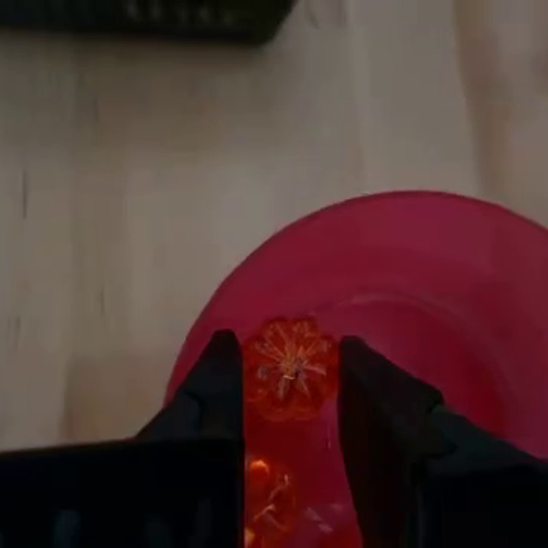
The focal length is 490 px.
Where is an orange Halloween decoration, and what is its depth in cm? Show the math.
Location: (289, 352)
Edge pixels: (289, 320), (289, 419)
Size in pixels = 419 - 320 = 99 px
Physical size: about 2.2 cm
Distance from the camera = focal length * physical size / size in pixels = 490 * 2.2 / 99 = 10.9 cm
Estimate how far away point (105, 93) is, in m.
0.15
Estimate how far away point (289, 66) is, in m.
0.17
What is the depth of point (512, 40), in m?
0.18
